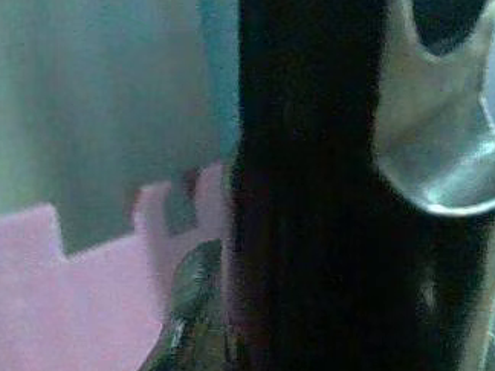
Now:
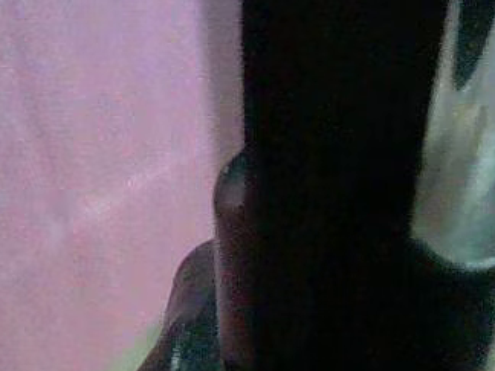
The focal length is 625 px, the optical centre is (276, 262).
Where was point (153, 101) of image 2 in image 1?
out of view
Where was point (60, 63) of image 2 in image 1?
out of view
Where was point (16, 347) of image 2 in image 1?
out of view
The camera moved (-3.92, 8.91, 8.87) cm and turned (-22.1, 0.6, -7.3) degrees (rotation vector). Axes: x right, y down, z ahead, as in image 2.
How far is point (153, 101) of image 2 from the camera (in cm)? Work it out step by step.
Same point in image 1: out of view, so can't triangulate
Estimated depth ~ 42.7 cm
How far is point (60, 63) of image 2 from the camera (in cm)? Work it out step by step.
Same point in image 1: out of view, so can't triangulate
Estimated depth ~ 34.2 cm
